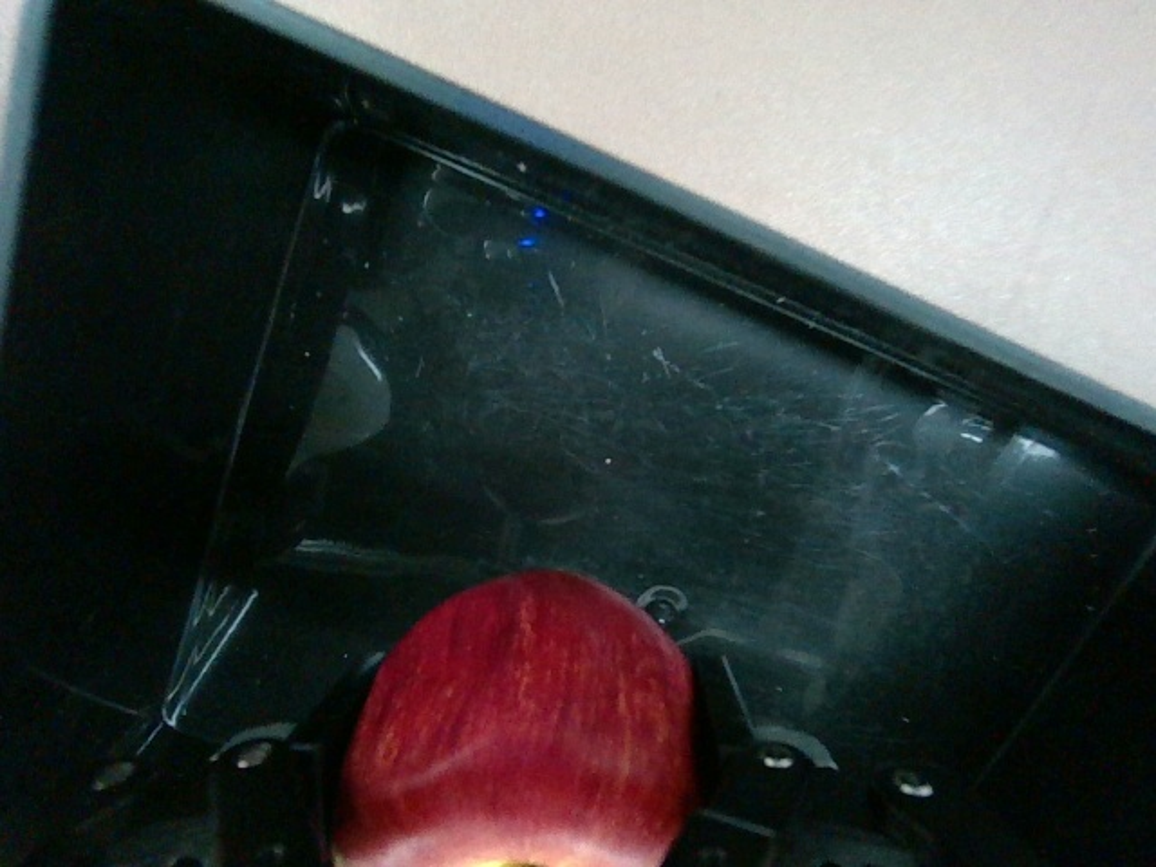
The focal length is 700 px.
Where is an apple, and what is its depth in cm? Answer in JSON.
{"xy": [524, 732], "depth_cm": 10.3}
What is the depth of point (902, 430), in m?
0.223
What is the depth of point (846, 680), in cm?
25.3
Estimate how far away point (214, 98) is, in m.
0.138
